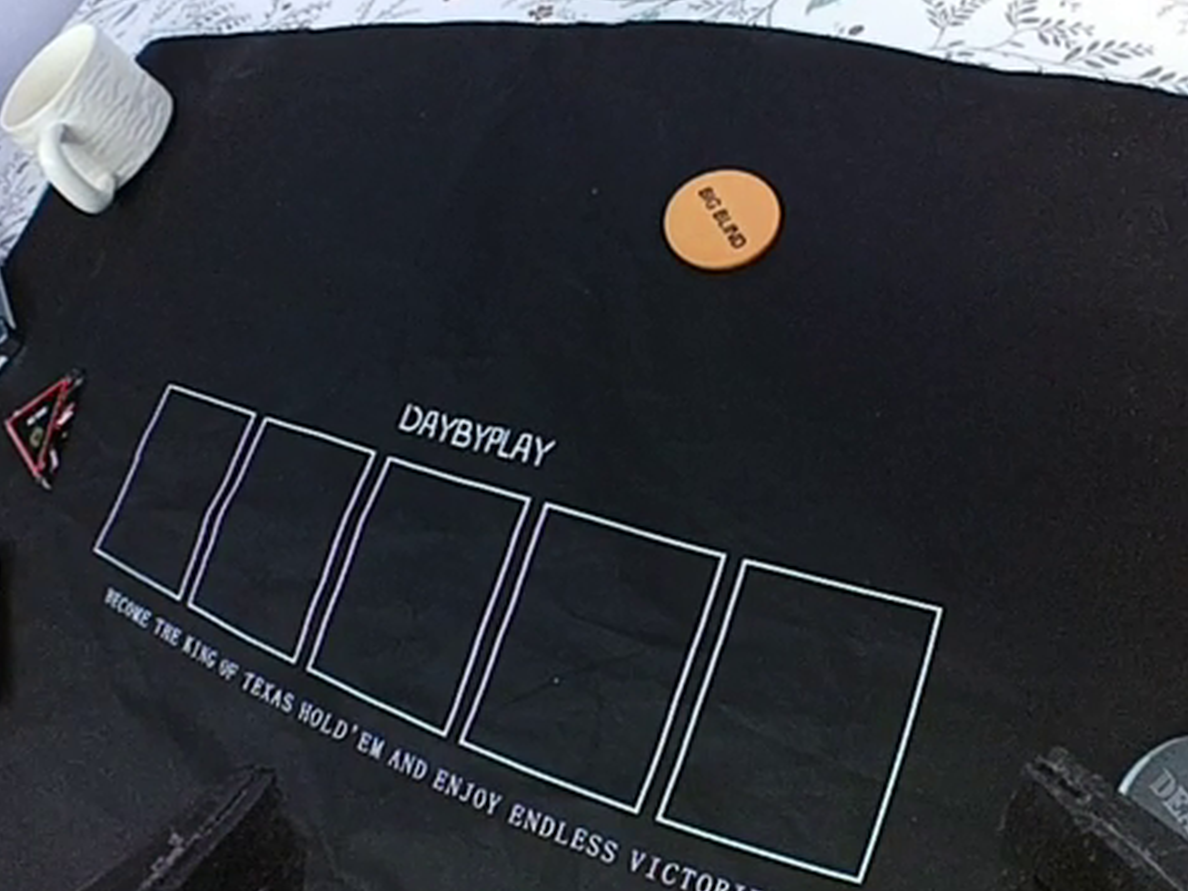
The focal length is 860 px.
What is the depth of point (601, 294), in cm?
35.1
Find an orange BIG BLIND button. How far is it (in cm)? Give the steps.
Position in the image: (722, 222)
Endpoints: (664, 220), (779, 220)
Apparent span = 779 − 664 = 115 px
Actual span ≈ 4.9 cm
Depth = focal length × actual span ÷ apparent span = 860 × 4.9 ÷ 115 = 36.6 cm
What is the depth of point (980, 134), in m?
0.338
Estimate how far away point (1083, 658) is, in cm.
24.5
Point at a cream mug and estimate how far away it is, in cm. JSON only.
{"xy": [86, 111], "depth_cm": 43.9}
